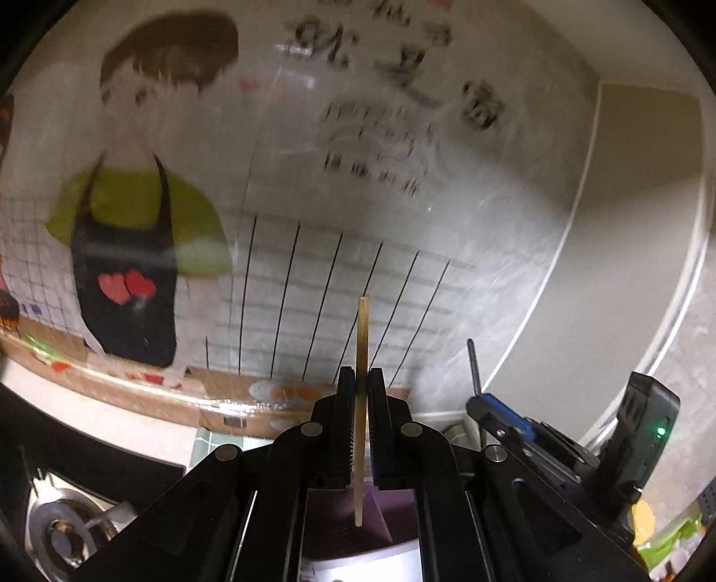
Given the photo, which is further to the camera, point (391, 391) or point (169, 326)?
point (391, 391)

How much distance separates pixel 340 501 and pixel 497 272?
12.69 inches

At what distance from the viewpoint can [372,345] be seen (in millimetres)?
327

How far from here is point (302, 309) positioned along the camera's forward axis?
283mm

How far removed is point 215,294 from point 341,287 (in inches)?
5.14

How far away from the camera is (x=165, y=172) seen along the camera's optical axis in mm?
182

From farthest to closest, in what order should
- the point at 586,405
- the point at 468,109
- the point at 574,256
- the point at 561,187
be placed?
the point at 574,256, the point at 561,187, the point at 586,405, the point at 468,109

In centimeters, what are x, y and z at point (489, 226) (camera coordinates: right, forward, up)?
(14.7, 27.9, 8.6)

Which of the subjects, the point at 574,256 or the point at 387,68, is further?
the point at 574,256

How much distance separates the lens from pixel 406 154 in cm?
22.4

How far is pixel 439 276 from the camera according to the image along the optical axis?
298mm

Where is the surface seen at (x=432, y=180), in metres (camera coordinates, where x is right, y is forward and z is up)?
(0.071, 0.241, 0.118)

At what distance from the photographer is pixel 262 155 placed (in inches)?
7.86

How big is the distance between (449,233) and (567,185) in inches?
8.16

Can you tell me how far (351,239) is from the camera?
25.6 cm

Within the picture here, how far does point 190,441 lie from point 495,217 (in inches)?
19.33

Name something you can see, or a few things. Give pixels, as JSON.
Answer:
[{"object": "chopstick", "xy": [361, 349]}]

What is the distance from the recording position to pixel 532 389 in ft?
1.098
